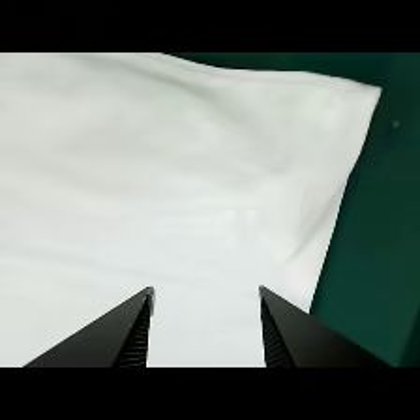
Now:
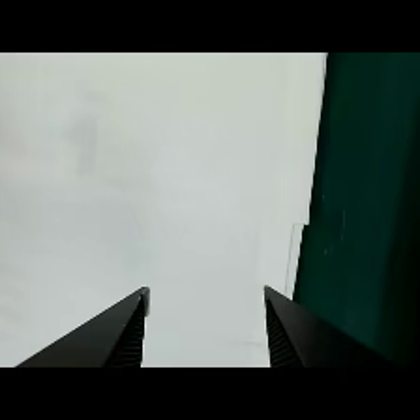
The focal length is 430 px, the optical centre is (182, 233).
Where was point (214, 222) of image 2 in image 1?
[236, 329]
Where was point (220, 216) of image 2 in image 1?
[242, 325]
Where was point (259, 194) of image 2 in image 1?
hidden
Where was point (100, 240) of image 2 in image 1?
hidden
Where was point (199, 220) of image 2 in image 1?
[222, 326]
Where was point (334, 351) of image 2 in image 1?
on the gripper
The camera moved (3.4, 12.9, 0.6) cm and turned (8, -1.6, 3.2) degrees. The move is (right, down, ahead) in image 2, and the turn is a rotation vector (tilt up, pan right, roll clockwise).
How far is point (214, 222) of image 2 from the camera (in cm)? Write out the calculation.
Same point in image 1: (236, 329)
Lens distortion: small
Without the rotation = (236, 329) rotated by (-8, 1.6, -3.2) degrees = (258, 391)
Disparity in y = 391 − 222 = 169 px
Pixels from centre = 391 − 233 = 158 px
Depth = (focal length × move down − pixels from centre × move ahead) ÷ disparity = (430 × 12.9 − 158 × 0.6) ÷ 169 = (5547 − 94.8) ÷ 169 = 5452.2 ÷ 169 = 32.3 cm
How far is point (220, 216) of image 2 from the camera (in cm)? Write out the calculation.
Same point in image 1: (242, 325)
Lens distortion: small
Without the rotation = (242, 325) rotated by (-8, 1.6, -3.2) degrees = (264, 387)
Disparity in y = 387 − 216 = 171 px
Pixels from centre = 387 − 233 = 154 px
Depth = (focal length × move down − pixels from centre × move ahead) ÷ disparity = (430 × 12.9 − 154 × 0.6) ÷ 171 = (5547 − 92.4) ÷ 171 = 5454.6 ÷ 171 = 31.9 cm
